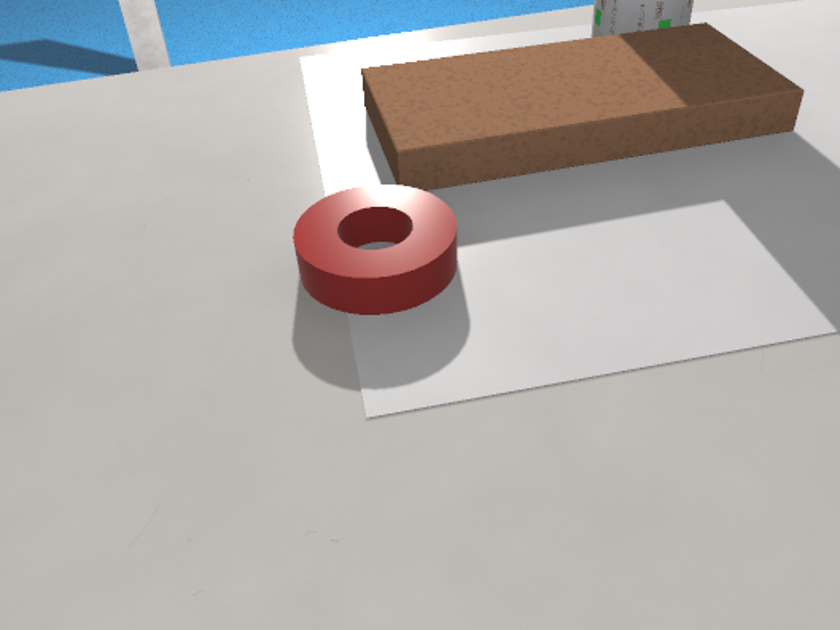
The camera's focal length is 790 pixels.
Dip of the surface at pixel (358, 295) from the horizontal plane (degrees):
90
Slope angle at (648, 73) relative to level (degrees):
0
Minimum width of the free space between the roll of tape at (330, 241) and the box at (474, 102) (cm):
2.0
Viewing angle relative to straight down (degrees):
49
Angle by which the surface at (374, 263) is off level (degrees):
0
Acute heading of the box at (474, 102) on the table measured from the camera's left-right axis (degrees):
13
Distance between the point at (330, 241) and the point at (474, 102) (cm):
12.9
